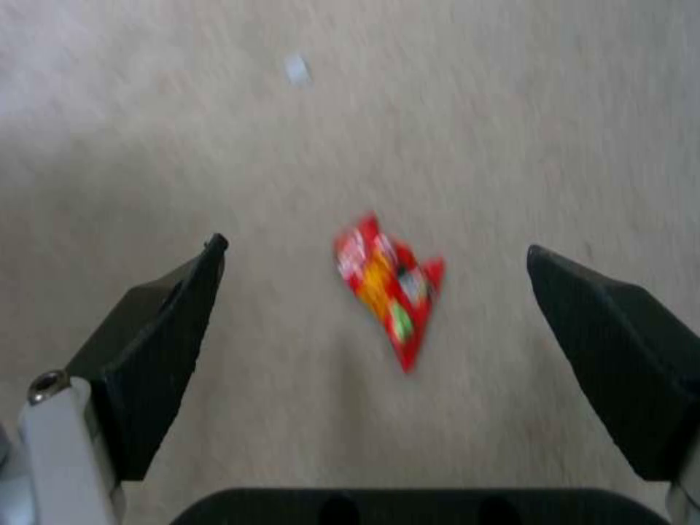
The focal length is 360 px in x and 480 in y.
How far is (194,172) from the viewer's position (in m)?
0.24

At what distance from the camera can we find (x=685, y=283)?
0.18 metres

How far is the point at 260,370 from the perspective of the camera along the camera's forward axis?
19.2cm

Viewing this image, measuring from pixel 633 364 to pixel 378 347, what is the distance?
12.1 cm

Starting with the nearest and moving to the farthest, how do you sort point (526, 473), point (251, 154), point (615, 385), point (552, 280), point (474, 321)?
1. point (615, 385)
2. point (552, 280)
3. point (526, 473)
4. point (474, 321)
5. point (251, 154)

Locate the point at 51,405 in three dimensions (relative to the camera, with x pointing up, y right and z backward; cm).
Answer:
(-1.9, -5.4, -6.3)

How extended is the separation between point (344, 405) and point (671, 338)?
133 mm

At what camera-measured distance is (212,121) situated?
25.9 centimetres

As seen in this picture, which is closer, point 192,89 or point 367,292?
point 367,292

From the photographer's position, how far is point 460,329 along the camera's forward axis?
18.6 cm

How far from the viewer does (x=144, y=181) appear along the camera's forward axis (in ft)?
0.81

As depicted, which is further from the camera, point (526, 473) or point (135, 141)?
point (135, 141)

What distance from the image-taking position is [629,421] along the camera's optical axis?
83 mm

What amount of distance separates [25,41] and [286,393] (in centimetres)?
36.9

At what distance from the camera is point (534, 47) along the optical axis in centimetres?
24.6

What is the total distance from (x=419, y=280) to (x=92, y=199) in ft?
0.76

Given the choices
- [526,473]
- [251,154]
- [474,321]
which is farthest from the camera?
[251,154]

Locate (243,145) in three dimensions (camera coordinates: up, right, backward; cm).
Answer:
(6.1, -7.5, -24.7)

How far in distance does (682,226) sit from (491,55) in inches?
5.37

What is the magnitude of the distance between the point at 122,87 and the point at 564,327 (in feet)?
1.09

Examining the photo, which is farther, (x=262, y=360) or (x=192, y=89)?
(x=192, y=89)

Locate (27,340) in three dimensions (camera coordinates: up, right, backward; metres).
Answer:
(-0.036, -0.199, -0.217)

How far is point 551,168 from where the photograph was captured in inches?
8.32
